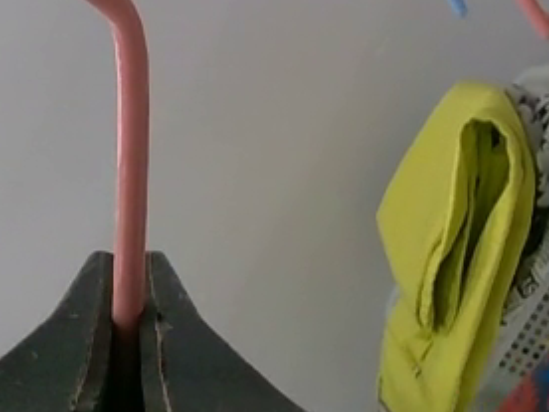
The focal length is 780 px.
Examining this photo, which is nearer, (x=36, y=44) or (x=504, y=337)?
(x=504, y=337)

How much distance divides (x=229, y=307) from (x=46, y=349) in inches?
35.13

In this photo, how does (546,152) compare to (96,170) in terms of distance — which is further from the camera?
(96,170)

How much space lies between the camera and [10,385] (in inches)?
3.18

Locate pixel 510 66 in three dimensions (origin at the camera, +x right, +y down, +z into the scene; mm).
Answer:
(290, -176, 1021)

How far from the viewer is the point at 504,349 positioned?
74.4cm

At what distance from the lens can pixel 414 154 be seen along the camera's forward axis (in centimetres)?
90.1

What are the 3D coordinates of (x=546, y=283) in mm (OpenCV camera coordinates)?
(227, 65, 712)

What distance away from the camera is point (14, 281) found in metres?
0.911

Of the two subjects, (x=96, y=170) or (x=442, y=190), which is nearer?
(x=442, y=190)

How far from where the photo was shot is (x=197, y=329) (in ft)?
0.335

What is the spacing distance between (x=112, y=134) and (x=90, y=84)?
0.065 metres

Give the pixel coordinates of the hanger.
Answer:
(124, 108)

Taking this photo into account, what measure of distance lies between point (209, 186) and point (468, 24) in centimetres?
37.9

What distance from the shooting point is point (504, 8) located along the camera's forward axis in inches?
39.74

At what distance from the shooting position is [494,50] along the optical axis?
1013mm

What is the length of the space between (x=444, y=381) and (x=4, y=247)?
0.511 metres

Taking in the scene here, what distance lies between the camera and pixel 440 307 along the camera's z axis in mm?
730
